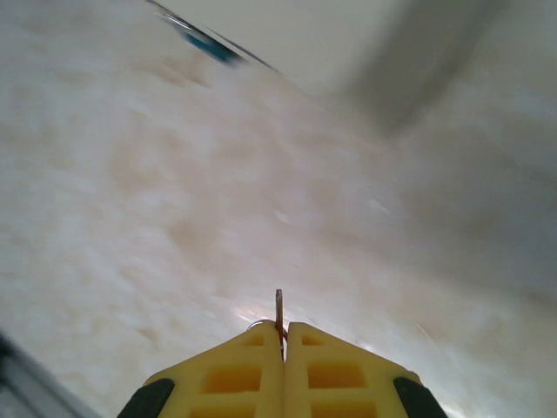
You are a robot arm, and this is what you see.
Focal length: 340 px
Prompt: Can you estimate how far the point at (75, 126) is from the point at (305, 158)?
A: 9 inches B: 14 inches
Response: A

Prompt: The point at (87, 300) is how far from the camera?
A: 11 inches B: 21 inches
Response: A

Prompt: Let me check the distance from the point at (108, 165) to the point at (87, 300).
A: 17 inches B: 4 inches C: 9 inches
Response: B

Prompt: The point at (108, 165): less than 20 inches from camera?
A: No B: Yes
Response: B

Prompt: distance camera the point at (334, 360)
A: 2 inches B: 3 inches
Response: B

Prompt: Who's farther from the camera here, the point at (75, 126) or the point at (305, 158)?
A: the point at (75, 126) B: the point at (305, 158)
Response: A

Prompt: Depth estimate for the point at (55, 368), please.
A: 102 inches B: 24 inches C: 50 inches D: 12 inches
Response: D

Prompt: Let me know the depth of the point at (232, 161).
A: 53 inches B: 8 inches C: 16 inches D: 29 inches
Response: B

